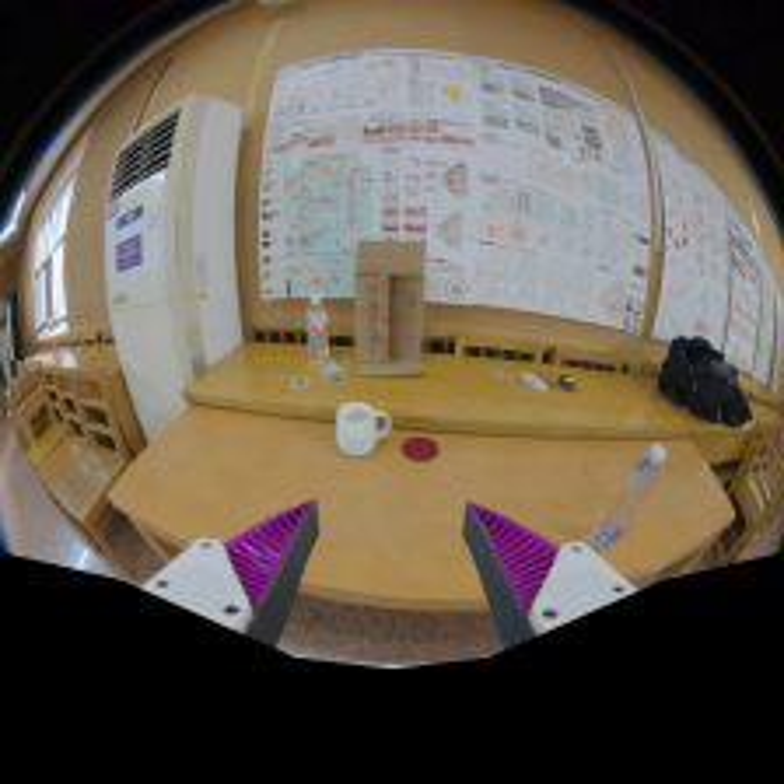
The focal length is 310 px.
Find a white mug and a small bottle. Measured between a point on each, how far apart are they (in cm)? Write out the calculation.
White mug: at (358, 428), depth ≈ 63.9 cm
Small bottle: at (631, 498), depth ≈ 36.9 cm
Difference across the image ≈ 48.5 cm
Depth difference = 63.9 − 36.9 = 27.0 cm
Distance = √(difference across the image² + depth difference²) = √(48.5² + 27.0²) = 55.5 cm
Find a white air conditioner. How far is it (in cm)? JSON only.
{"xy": [169, 215], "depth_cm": 62.8}
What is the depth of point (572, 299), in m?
1.018
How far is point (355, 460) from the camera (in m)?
0.674
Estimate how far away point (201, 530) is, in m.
0.452
